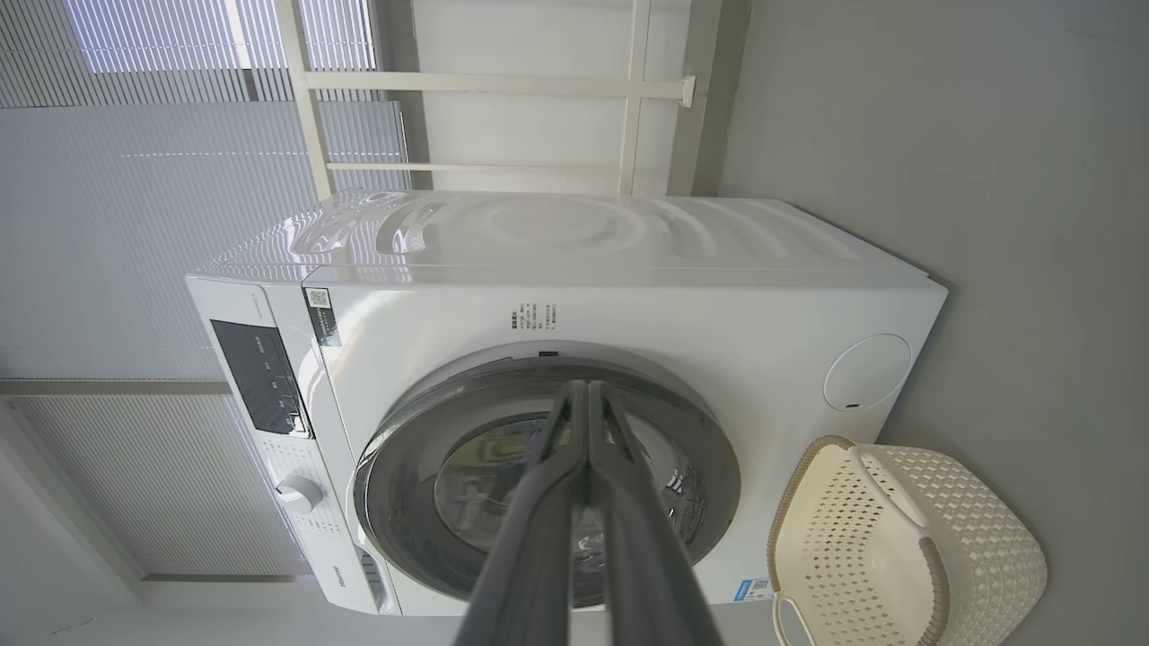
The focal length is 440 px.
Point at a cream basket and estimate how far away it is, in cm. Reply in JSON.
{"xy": [898, 548], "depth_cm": 55.6}
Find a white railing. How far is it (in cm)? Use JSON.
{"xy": [494, 85], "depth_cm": 105.3}
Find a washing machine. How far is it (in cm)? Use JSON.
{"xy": [628, 287], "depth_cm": 42.7}
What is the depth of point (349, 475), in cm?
53.0
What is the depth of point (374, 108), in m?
1.10
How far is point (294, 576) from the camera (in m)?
1.93
